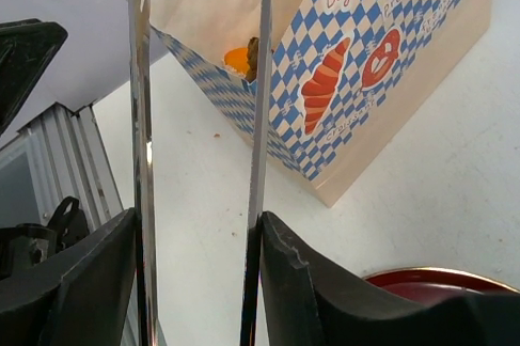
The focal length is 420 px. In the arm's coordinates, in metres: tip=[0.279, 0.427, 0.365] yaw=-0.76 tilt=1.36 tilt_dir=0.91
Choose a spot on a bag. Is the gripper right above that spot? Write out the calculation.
Bag: pixel (378, 17)
Where the gripper would land: (340, 322)
Error right in the picture ≈ 0.080 m
Error up in the picture ≈ 0.185 m
Picture right, in the arm's axes = (cos(yaw), sin(yaw)) = (cos(-0.76), sin(-0.76)) = (0.725, -0.689)
Picture up, in the arm's axes = (-sin(yaw), cos(yaw)) = (0.689, 0.725)
Move = error right × picture right + error up × picture up = 0.080 × (0.725, -0.689) + 0.185 × (0.689, 0.725) = (0.185, 0.079) m
New position = tip + move = (0.279, 0.427) + (0.185, 0.079) = (0.464, 0.506) m
Length of the move = √(0.185² + 0.079²) = 0.201 m
Lined up (within 0.02 m)? 0.201 ≥ 0.02, so no
